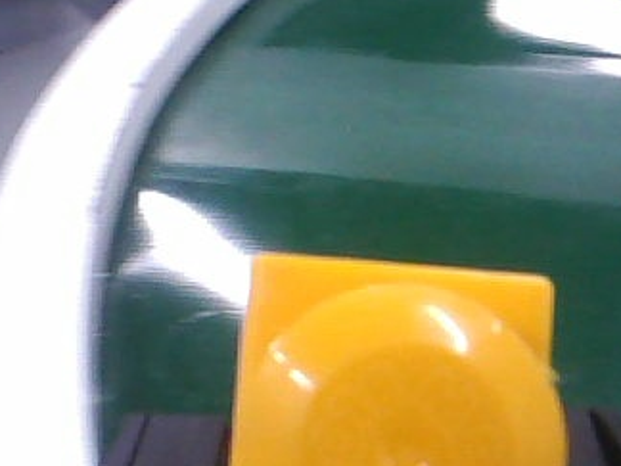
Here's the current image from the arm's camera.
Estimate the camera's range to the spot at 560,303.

534 mm.

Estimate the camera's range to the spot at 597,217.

597 mm.

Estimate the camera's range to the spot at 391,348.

86 mm.

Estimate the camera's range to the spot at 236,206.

619 mm.

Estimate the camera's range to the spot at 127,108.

649 mm.

